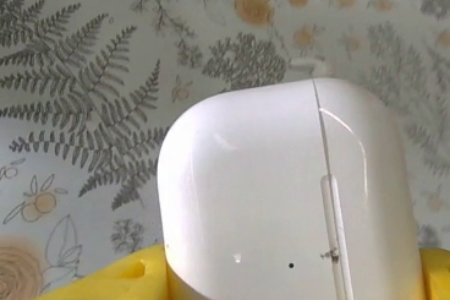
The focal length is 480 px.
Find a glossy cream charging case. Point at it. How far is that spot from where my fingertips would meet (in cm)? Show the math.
Where the fingertips would meet: pixel (299, 273), depth ≈ 9.3 cm
Glossy cream charging case: pixel (287, 223), depth ≈ 7.5 cm
Ahead = object depth - fingertip depth = 7.5 - 9.3 = -1.8 cm
Right of the fingertips ≈ -0.2 cm
Down from the fingertips ≈ -1.5 cm
Straight-line distance = sqrt(ahead^2 + right^2 + down^2) = sqrt((-1.8)^2 + (-0.2)^2 + (-1.5)^2) = 2.4 cm
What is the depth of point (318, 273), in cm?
7.4
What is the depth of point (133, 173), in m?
0.274
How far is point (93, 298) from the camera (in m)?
0.072
